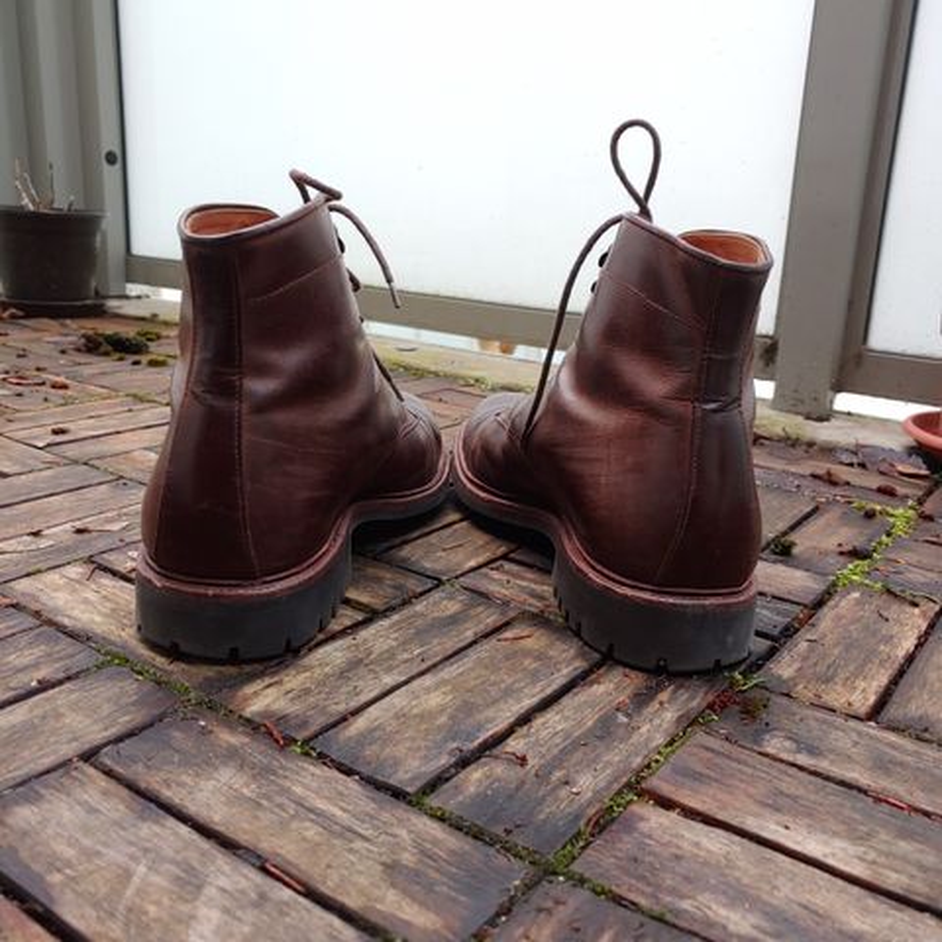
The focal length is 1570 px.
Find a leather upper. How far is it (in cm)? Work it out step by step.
Position in the image: (273, 401)
Edge pixels: (261, 577), (285, 216)
Span in pixels = √((285 − 261)² + (577 − 216)²) = 362 px
Actual span ≈ 15.4 cm
Distance = focal length × actual span ÷ span in pixels = 1570 × 15.4 ÷ 362 = 66.8 cm
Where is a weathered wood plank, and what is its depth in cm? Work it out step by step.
Position in the image: (367, 662)
Edge pixels: (248, 715), (505, 607)
Span in pixels = √((505 − 248)² + (715 − 607)²) = 279 px
Actual span ≈ 12.0 cm
Distance = focal length × actual span ÷ span in pixels = 1570 × 12.0 ÷ 279 = 67.5 cm
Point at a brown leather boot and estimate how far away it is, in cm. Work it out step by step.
Position in the image: (642, 444)
Edge pixels: (630, 664), (654, 134)
Span in pixels = √((654 − 630)² + (664 − 134)²) = 531 px
Actual span ≈ 22.8 cm
Distance = focal length × actual span ÷ span in pixels = 1570 × 22.8 ÷ 531 = 67.4 cm
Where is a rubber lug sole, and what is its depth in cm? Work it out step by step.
Position in the image: (258, 613)
Edge pixels: (152, 644), (446, 495)
Span in pixels = √((446 − 152)² + (644 − 495)²) = 330 px
Actual span ≈ 14.1 cm
Distance = focal length × actual span ÷ span in pixels = 1570 × 14.1 ÷ 330 = 67.1 cm
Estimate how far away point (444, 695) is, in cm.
65.2
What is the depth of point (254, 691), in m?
0.651
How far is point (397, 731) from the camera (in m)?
0.625
